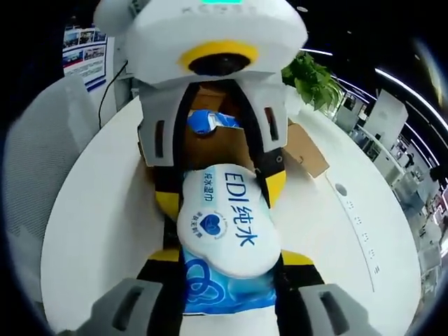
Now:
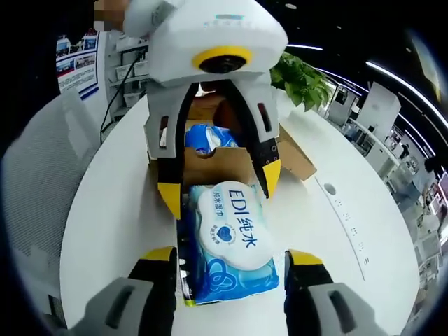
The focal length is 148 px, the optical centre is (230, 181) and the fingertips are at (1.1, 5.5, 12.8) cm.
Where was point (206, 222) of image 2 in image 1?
[188, 207]
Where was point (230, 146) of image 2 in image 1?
[233, 127]
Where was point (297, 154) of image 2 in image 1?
[308, 144]
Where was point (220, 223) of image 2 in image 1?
[206, 210]
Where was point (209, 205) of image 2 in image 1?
[196, 187]
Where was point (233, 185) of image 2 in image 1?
[231, 168]
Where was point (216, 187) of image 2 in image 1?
[209, 168]
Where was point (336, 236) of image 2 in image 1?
[347, 241]
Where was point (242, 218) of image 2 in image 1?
[238, 206]
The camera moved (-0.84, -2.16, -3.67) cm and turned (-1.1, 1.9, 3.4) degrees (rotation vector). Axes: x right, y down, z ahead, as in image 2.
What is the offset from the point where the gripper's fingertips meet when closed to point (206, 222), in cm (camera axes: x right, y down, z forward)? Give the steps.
Same point in image 1: (188, 207)
Lens distortion: small
Corrected for the turn = (188, 207) rotated by (1.1, -1.9, -3.4) degrees = (184, 207)
Parallax in x = 184 − 206 = -22 px
Pixels from centre = 184 − 230 = -46 px
Depth = (focal length × move right − pixels from centre × move ahead) / parallax = (148 × (-0.84) − (-46) × (-3.67)) / (-22) = (-124.32 − 168.82) / (-22) = -293.14 / (-22) = 13.3 cm
Right of the camera ≈ -2.3 cm
Down from the camera ≈ 3.8 cm
From the fingertips = (right, down, depth) − fingertips = (-2.3, 3.8, 13.3) − (1.1, 5.5, 12.8) = (-3.4, -1.7, 0.5) cm
Between the fingers? maybe
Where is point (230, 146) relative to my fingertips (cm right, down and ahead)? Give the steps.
Same point in image 1: (233, 127)
Lens distortion: too large to triangulate
Depth by eye ≈ 24.9 cm
Right of the camera = (x − centre x) × depth / focal length = (230 − 230) × 24.9 / 148 = 0.0 cm
Down from the camera = (y − centre y) × depth / focal length = (146 − 181) × 24.9 / 148 = -5.9 cm
From the fingertips = (right, down, depth) − fingertips = (0.0, -5.9, 24.9) − (1.1, 5.5, 12.8) = (-1.1, -11.4, 12.1) cm
Between the fingers? no
